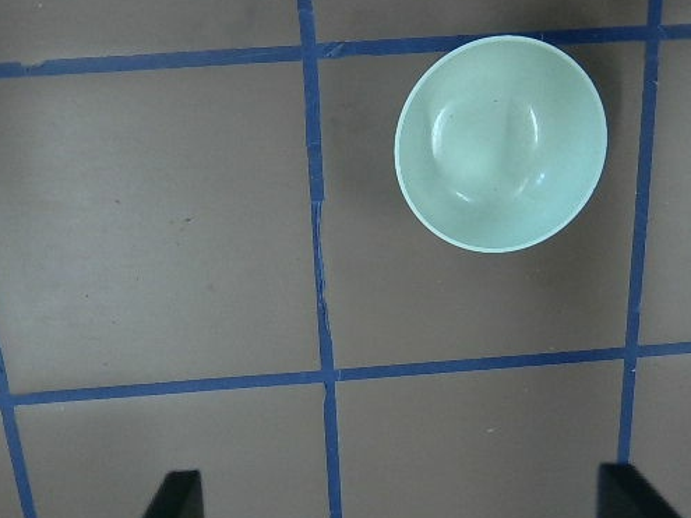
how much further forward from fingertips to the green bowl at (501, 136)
0.31 m

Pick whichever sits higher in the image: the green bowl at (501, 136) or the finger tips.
The green bowl at (501, 136)

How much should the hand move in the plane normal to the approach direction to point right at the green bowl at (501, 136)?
Right 0.09 m, up 0.10 m

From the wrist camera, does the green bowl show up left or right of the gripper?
Right

